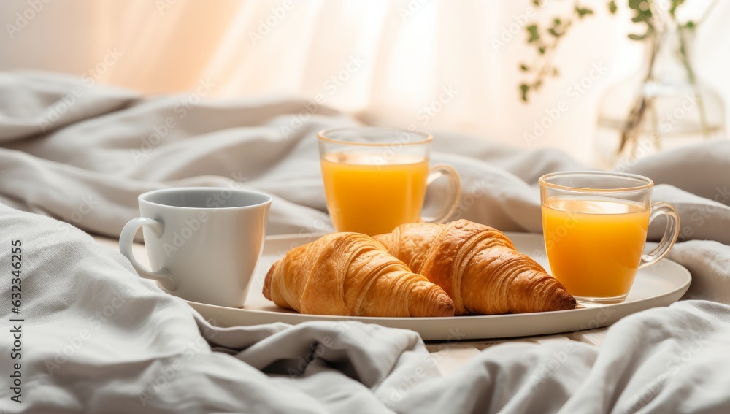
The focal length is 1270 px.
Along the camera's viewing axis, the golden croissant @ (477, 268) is 82.9cm out.
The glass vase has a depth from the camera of 128.3cm.
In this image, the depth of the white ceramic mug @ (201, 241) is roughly 83.7cm.
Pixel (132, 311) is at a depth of 75.3cm.
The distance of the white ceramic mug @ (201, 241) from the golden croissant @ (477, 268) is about 18.2cm.
